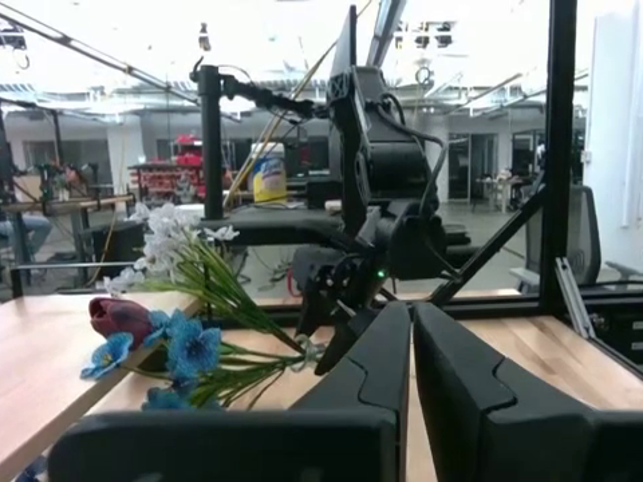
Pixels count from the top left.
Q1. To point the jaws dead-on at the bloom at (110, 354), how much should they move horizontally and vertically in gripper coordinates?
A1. left by 18.6 centimeters, then down by 11.2 centimeters

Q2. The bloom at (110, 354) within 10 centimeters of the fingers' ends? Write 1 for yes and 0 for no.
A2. 0

